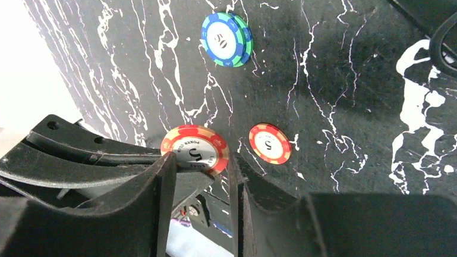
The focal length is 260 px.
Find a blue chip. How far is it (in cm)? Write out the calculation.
Position in the image: (222, 34)
Opposite edges: (207, 17), (238, 61)
Apparent size = sqrt((238 - 207)^2 + (61 - 17)^2) = 54 px
Physical size ≈ 4.0 cm
Depth = focal length * physical size / apparent size = 260 * 4.0 / 54 = 19.3 cm
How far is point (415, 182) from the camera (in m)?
0.157
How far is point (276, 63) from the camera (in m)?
0.179
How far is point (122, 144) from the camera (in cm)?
17.7
